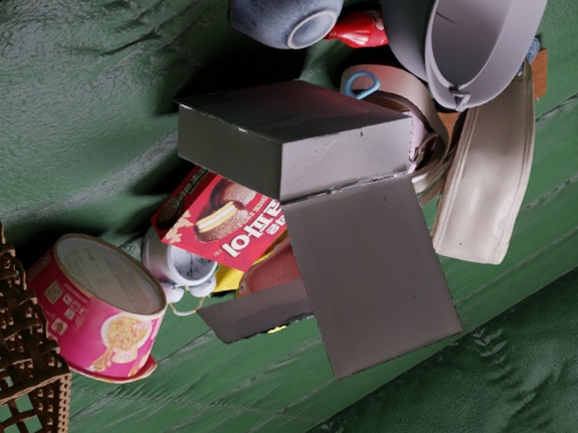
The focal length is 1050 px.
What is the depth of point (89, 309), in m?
1.092
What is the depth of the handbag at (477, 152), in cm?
119.1
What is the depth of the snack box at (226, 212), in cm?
115.7
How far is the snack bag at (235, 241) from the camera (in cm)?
136.3
